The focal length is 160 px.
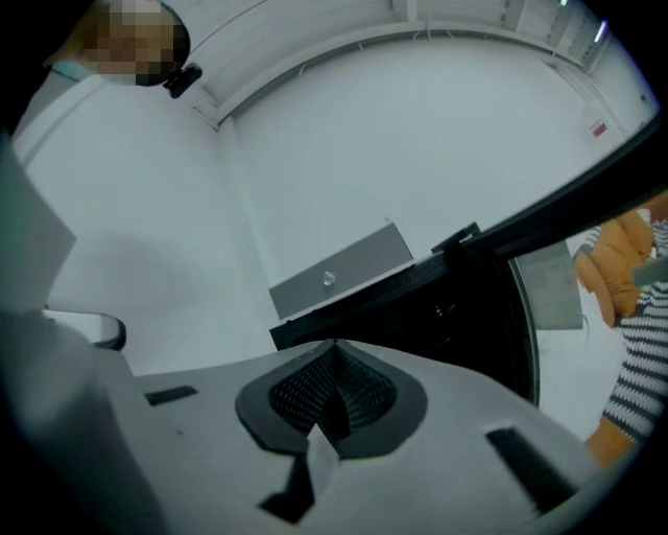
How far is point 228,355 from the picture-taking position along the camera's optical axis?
441 millimetres

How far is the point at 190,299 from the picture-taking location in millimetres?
413

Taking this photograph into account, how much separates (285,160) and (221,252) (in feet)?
1.84

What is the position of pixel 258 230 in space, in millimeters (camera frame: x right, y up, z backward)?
(-372, 171, -705)

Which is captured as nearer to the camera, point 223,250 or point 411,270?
point 411,270

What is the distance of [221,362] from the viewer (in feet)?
1.35

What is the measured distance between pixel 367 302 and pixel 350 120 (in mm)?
894

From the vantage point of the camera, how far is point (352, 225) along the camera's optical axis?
0.60 meters

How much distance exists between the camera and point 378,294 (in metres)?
0.24

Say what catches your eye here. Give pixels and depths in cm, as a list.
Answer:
- white box (343, 271): 23.7 cm

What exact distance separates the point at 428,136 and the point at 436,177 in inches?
8.87

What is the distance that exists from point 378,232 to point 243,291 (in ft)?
2.20

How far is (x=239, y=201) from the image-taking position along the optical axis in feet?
2.50

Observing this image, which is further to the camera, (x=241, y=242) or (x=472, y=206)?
(x=241, y=242)

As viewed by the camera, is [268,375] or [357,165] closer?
[268,375]

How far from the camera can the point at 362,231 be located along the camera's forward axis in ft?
1.92

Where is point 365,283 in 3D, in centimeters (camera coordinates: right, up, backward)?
(4.4, -2.6, -22.6)

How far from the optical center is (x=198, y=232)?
544 mm
